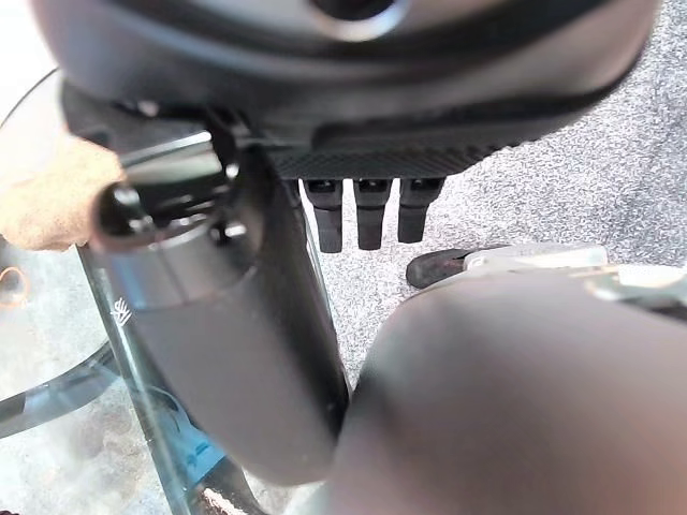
Question: Camera-to-pixel (403, 338) range?
(A) 19 millimetres (B) 32 millimetres (C) 97 millimetres (D) 56 millimetres
Answer: C

Question: How far off is pixel (680, 292) from pixel (250, 416)?
(A) 117 millimetres (B) 305 millimetres (C) 72 millimetres (D) 189 millimetres
Answer: D

Question: distance from camera to pixel (670, 218)?
(A) 4480 millimetres (B) 2194 millimetres (C) 526 millimetres (D) 1074 millimetres
Answer: C

Question: Pixel (670, 218) is how far from pixel (557, 318)?
(A) 307 millimetres (B) 652 millimetres
Answer: B

Question: Pixel (250, 416) — depth?
(A) 75 millimetres (B) 16 millimetres (C) 34 millimetres (D) 7 millimetres
Answer: A

Question: what is distance between pixel (514, 423) and pixel (570, 359)
No need to be exact.
Answer: 21 millimetres

Question: How much extra distance from the camera does pixel (680, 292) have compared with pixel (557, 318)?
(A) 151 millimetres (B) 108 millimetres (C) 55 millimetres (D) 77 millimetres
Answer: C

Question: please estimate depth for pixel (514, 423)
(A) 7 millimetres (B) 65 millimetres (C) 31 millimetres (D) 15 millimetres
Answer: B

